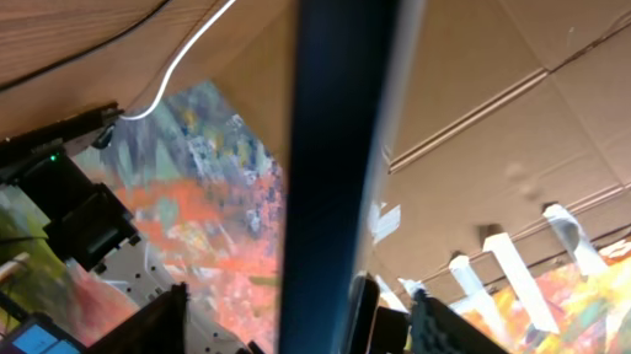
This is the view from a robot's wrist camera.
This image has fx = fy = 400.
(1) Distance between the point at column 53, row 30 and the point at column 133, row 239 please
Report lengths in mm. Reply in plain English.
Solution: The direct distance between the point at column 53, row 30 and the point at column 133, row 239 works out to 232 mm.
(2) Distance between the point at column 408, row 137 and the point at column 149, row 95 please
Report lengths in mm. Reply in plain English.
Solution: The direct distance between the point at column 408, row 137 and the point at column 149, row 95 works out to 546 mm.
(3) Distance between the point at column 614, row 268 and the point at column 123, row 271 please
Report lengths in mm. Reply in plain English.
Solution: The direct distance between the point at column 614, row 268 and the point at column 123, row 271 works out to 959 mm.
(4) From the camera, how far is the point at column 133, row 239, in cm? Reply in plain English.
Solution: Relative to the camera, the point at column 133, row 239 sits at a depth of 44.4 cm.
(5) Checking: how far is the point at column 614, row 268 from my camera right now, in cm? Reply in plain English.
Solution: From the viewpoint of this photo, the point at column 614, row 268 is 86.9 cm away.
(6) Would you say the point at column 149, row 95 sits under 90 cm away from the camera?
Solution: yes
